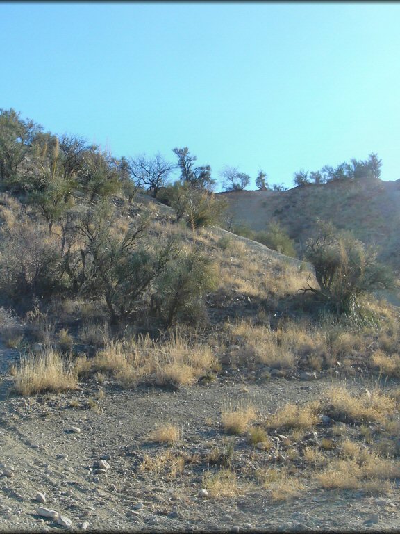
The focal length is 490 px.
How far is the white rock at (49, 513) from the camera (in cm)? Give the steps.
Edge pixels: (36, 510), (58, 516)
Real size: about 24.1 cm
Apparent size = sqrt((58 - 36)^2 + (516 - 510)^2) = 23 px
Distance = focal length * real size / apparent size = 490 * 24.1 / 23 = 513.4 cm
